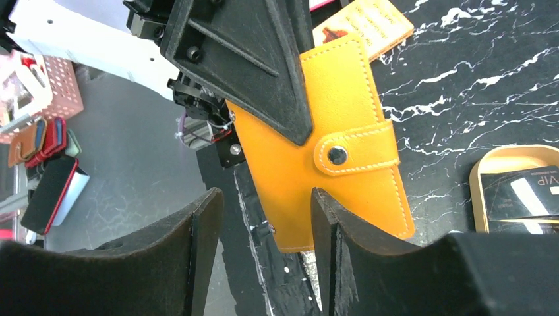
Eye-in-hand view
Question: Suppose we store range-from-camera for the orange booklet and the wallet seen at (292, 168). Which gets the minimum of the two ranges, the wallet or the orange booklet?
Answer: The wallet

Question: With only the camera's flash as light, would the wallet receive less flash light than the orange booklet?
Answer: No

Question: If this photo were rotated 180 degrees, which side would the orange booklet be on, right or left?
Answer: Left

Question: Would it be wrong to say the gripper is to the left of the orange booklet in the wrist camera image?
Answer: No

